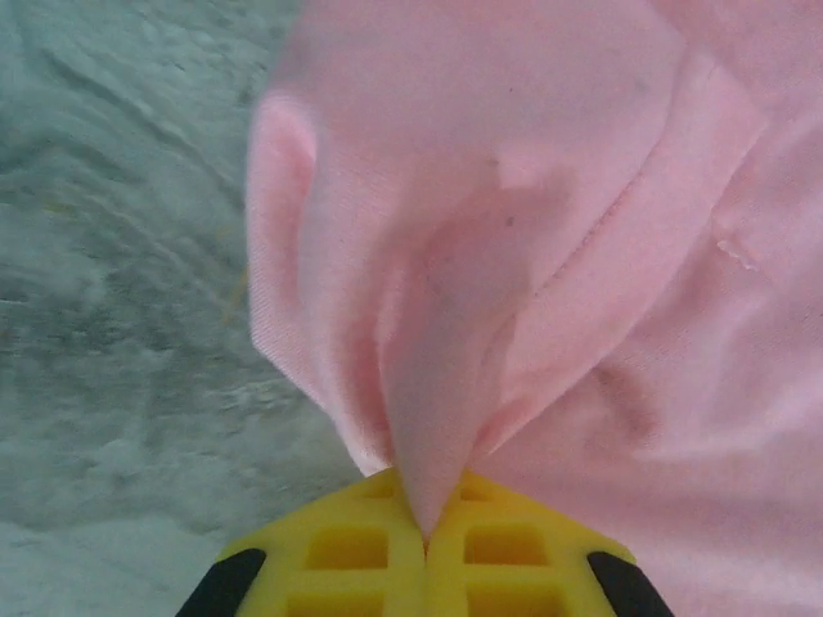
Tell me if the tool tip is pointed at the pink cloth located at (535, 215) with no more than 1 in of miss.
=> no
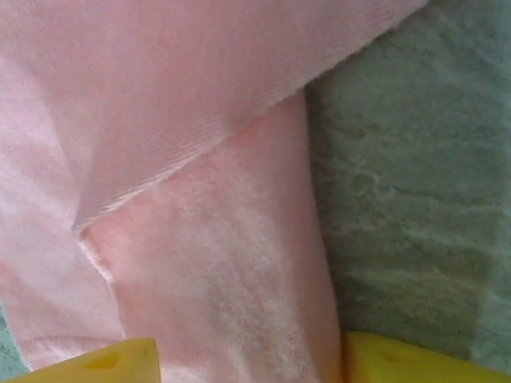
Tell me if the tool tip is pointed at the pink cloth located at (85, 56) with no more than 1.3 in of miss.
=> no
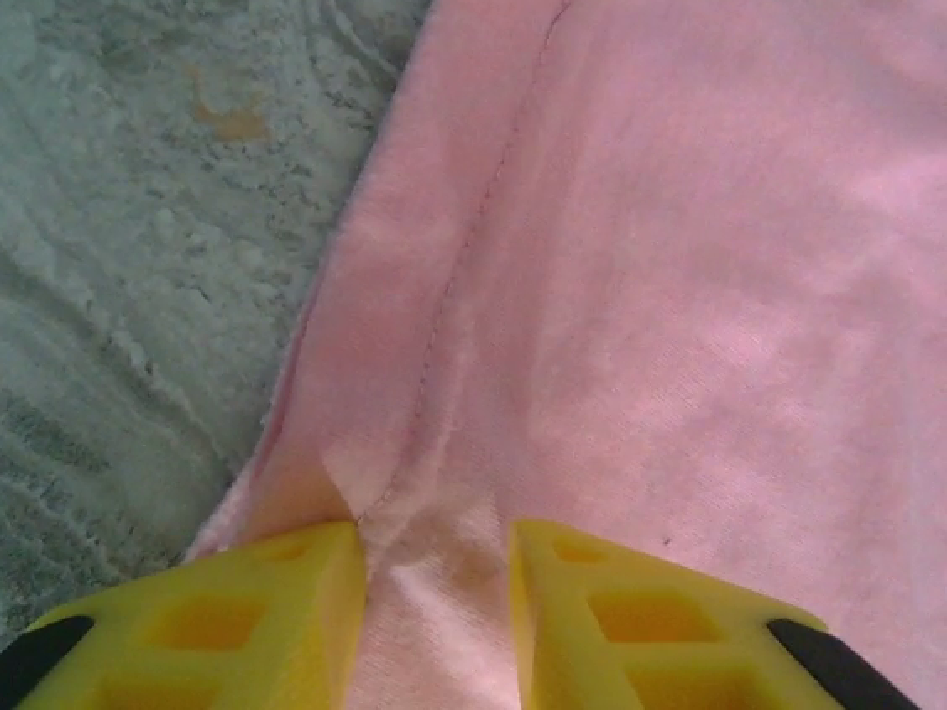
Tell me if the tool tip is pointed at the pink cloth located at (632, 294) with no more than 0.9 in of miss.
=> no
